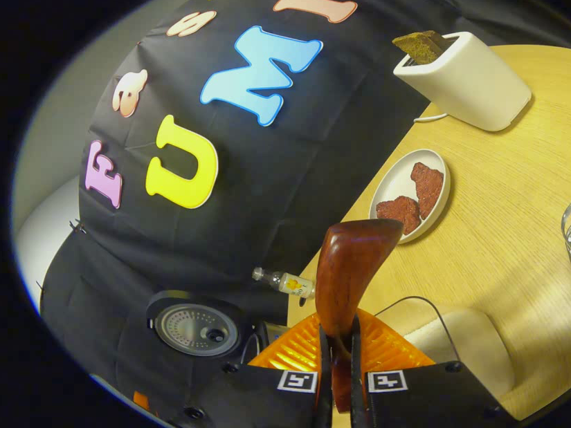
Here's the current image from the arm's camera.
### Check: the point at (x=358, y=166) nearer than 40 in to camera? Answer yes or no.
yes

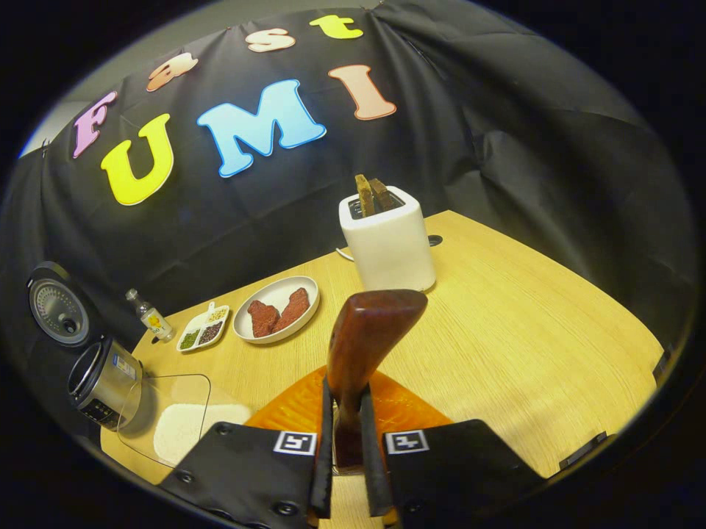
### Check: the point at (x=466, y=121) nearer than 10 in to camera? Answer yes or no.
no

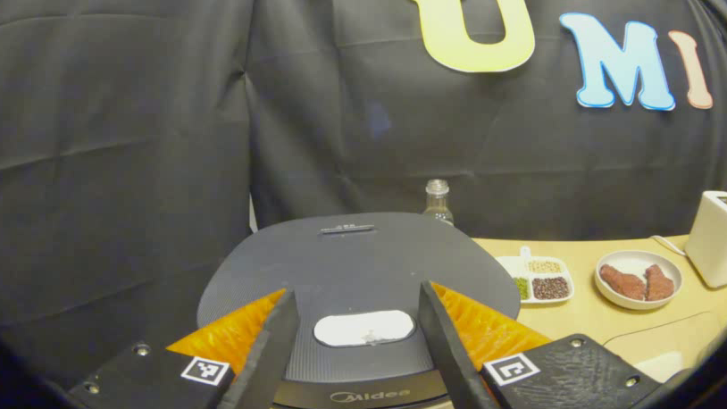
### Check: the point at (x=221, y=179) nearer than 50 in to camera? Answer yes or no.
yes

